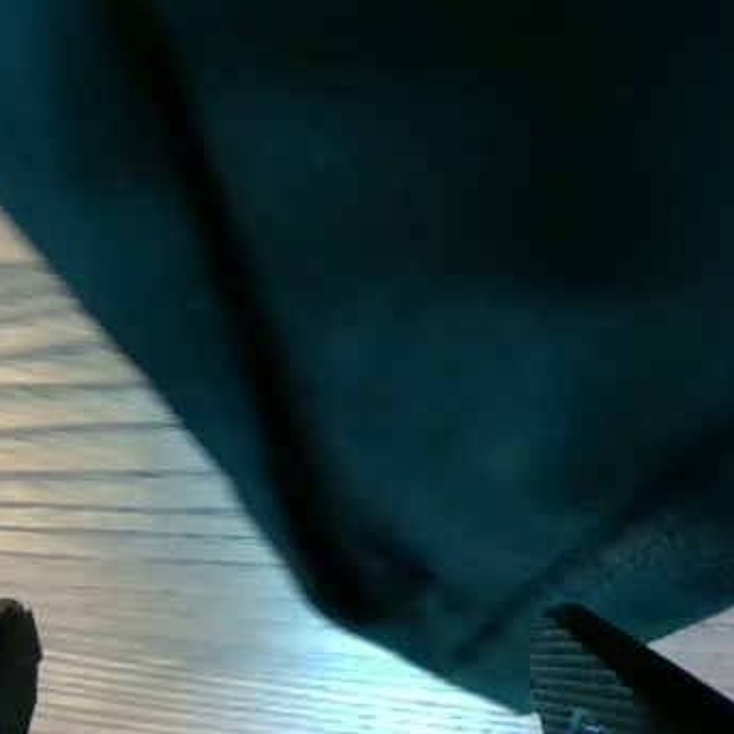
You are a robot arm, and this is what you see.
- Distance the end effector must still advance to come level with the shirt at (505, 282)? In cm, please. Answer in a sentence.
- Ignoring sideways offset, the shirt at (505, 282) is ahead of the fingertips along the tool axis by 1.6 cm.
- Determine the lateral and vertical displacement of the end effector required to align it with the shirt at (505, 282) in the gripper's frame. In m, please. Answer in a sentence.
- The sideways and vertical offset from the gripper's axis to the shirt at (505, 282) is 0.029 m right and 0.046 m up.
